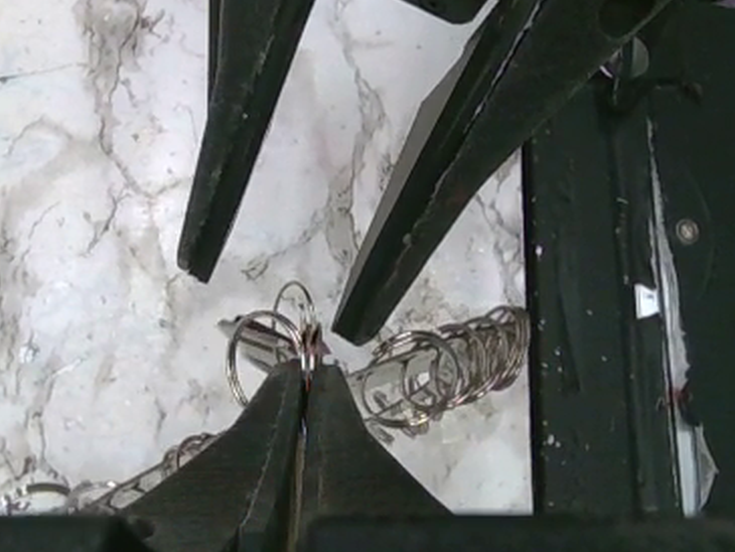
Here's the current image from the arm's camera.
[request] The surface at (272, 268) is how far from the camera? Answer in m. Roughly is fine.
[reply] About 0.35 metres
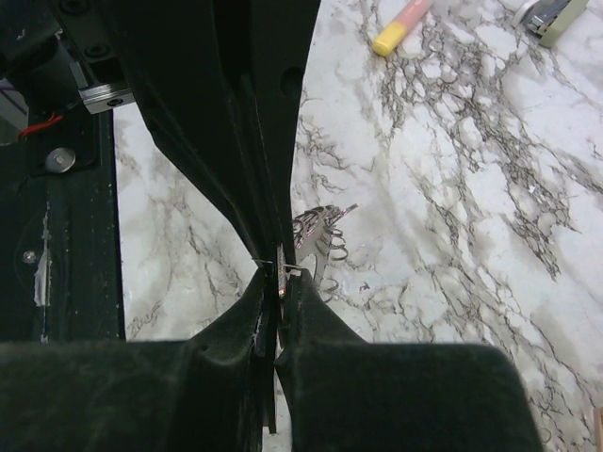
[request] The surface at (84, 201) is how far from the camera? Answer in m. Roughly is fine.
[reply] About 0.36 metres
